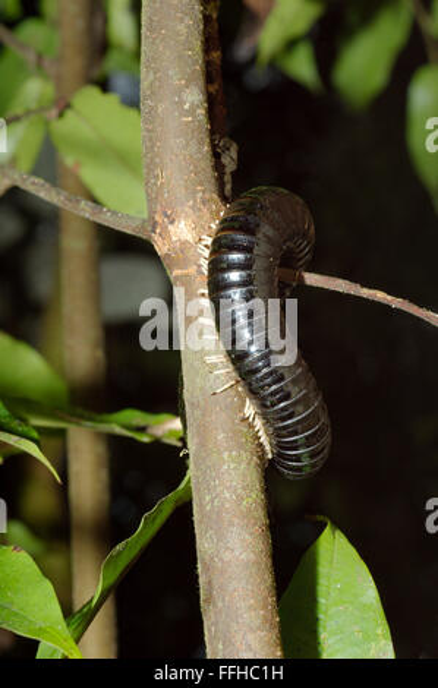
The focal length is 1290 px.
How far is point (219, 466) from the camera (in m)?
0.40
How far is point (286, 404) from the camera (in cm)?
45.7
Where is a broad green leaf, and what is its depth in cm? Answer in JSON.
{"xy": [122, 562], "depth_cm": 41.8}
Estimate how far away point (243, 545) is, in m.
0.39
